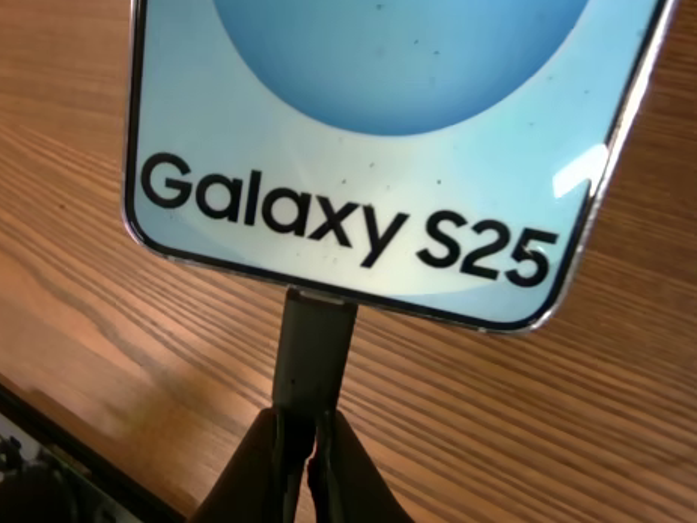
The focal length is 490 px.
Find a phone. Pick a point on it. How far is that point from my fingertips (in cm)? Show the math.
Where the fingertips would meet: at (302, 430), depth ≈ 9.5 cm
Phone: at (380, 121), depth ≈ 6.6 cm
Ahead = object depth - fingertip depth = 6.6 - 9.5 = -2.9 cm
Right of the fingertips ≈ 1.1 cm
Down from the fingertips ≈ -5.2 cm
Total distance = sqrt(ahead^2 + right^2 + down^2) = sqrt((-2.9)^2 + 1.1^2 + (-5.2)^2) = 6.1 cm
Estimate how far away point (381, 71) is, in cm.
6.4
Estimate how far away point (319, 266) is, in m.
0.073
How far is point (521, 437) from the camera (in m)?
0.248
